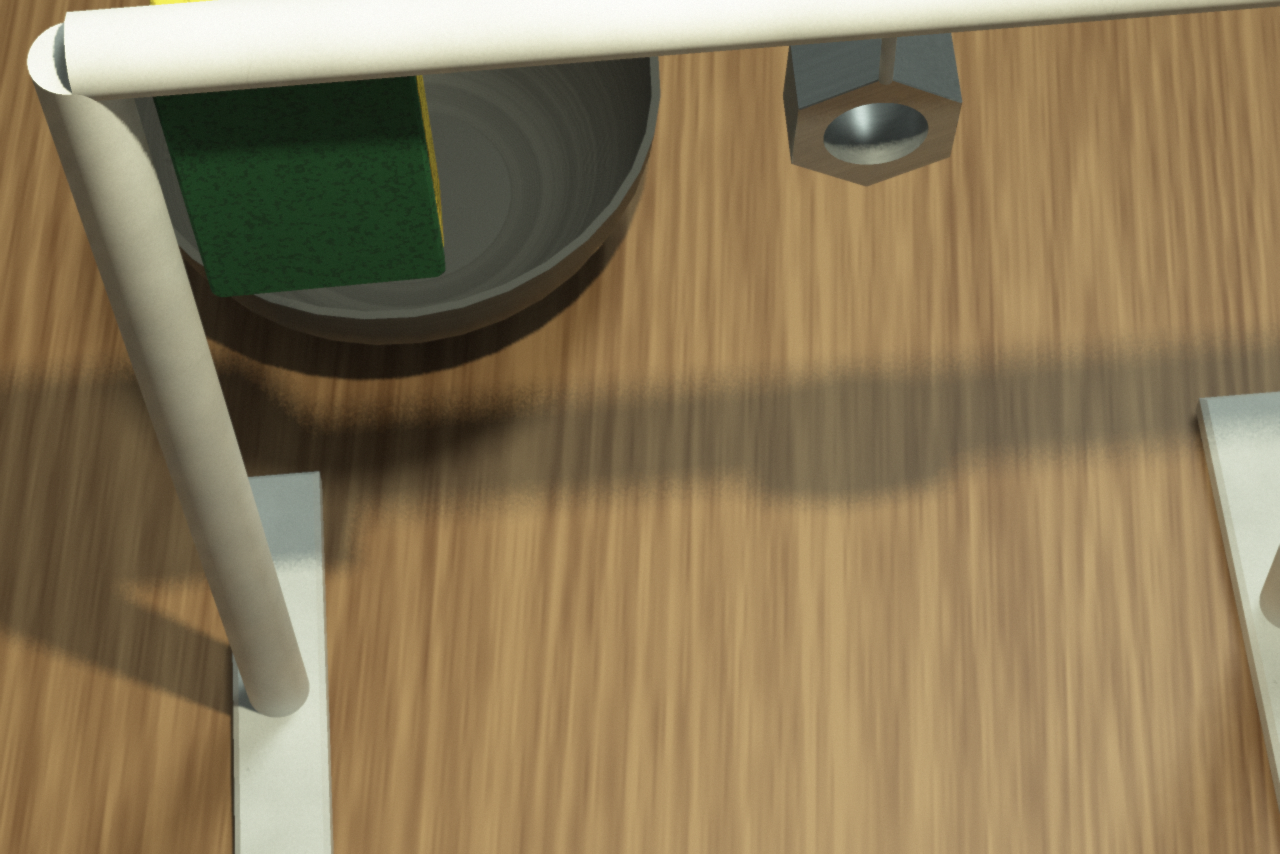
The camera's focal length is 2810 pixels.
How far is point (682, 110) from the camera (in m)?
1.029
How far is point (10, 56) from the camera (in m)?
1.048
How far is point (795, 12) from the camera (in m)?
0.607
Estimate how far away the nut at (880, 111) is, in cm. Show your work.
True size ~ 4.1 cm
Opposite edges: (786, 119), (961, 105)
Size in the image = sqrt((961 - 786)**2 + (119 - 105)**2) = 176 px
Distance = focal length * true size / size in the image = 2810 * 4.1 / 176 = 65.5 cm
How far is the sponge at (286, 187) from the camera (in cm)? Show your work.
True size ~ 6.0 cm
Opposite edges: (183, 197), (437, 173)
Size in the image = sqrt((437 - 183)**2 + (197 - 173)**2) = 255 px
Distance = focal length * true size / size in the image = 2810 * 6.0 / 255 = 66.1 cm
